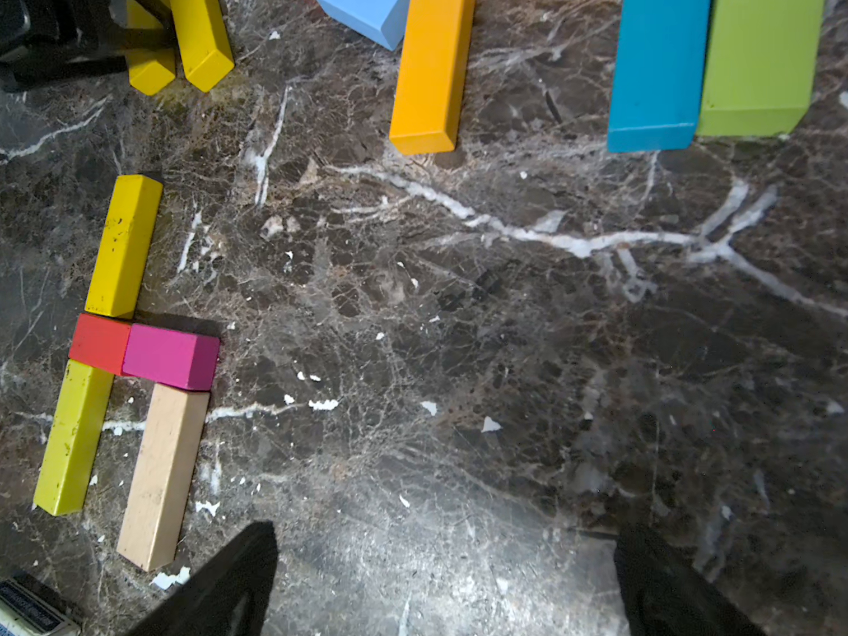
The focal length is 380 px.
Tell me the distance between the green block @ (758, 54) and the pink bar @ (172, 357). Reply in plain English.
294mm
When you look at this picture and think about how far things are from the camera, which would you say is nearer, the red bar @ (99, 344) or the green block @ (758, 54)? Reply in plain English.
The green block is closer.
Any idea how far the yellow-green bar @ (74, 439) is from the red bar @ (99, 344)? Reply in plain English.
It comes to 58mm.
